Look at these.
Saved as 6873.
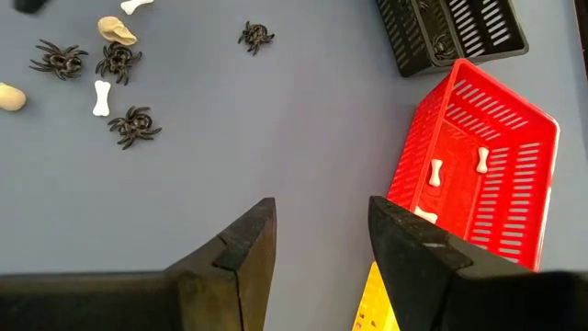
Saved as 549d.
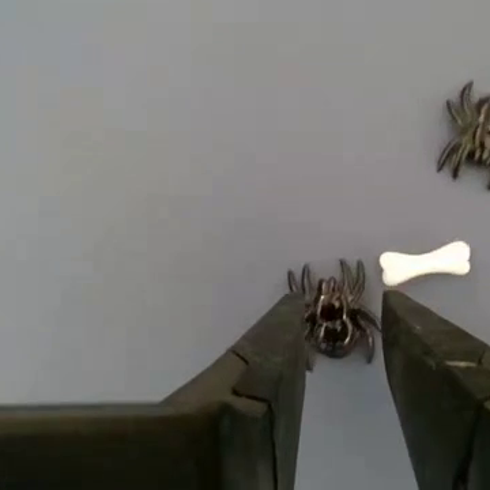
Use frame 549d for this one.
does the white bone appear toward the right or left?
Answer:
right
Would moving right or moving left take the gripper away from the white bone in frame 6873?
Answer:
right
